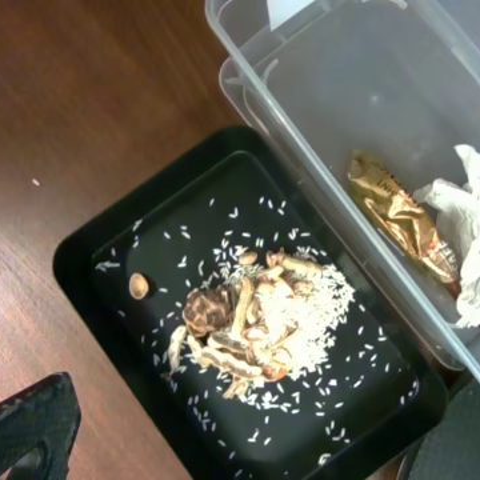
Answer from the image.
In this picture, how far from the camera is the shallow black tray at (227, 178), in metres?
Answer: ~0.362 metres
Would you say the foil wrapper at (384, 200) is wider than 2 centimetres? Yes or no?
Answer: Yes
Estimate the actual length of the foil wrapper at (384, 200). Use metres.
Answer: ~0.123 metres
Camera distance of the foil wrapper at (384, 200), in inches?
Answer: ~13.1 inches
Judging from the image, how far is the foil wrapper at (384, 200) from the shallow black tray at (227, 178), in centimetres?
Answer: ~13.0 centimetres
